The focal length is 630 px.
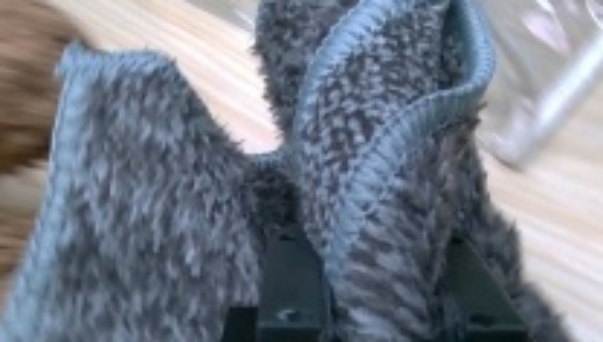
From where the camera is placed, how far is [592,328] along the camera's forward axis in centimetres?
20.2

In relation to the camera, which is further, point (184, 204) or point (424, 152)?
point (184, 204)

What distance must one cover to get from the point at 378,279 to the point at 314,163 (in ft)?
0.065

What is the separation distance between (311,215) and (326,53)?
0.024 meters

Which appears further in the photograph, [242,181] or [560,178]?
[560,178]

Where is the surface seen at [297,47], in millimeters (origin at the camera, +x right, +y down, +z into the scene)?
(-1, -20, 107)

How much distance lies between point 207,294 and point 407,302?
4.3 cm

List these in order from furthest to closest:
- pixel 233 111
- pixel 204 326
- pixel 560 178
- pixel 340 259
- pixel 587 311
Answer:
1. pixel 233 111
2. pixel 560 178
3. pixel 587 311
4. pixel 204 326
5. pixel 340 259

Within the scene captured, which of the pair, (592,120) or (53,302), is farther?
(592,120)

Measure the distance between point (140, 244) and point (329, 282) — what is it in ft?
0.135

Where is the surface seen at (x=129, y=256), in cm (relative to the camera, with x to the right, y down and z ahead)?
(-3.0, 1.5, 10.9)

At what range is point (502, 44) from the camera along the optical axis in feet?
0.971

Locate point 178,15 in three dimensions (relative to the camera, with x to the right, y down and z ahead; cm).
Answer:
(-6.6, -8.3, 34.7)

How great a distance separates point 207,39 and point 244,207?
22.5cm

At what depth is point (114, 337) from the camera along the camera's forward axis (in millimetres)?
102

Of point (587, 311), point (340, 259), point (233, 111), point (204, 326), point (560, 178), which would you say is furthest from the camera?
point (233, 111)

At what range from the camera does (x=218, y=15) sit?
13.45 inches

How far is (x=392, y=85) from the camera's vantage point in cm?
9.3

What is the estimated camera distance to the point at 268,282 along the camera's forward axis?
8.3 centimetres

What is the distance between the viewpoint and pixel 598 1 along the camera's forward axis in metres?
0.305

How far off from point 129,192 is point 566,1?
0.266m

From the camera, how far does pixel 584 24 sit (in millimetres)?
296

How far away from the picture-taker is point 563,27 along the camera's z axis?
297mm
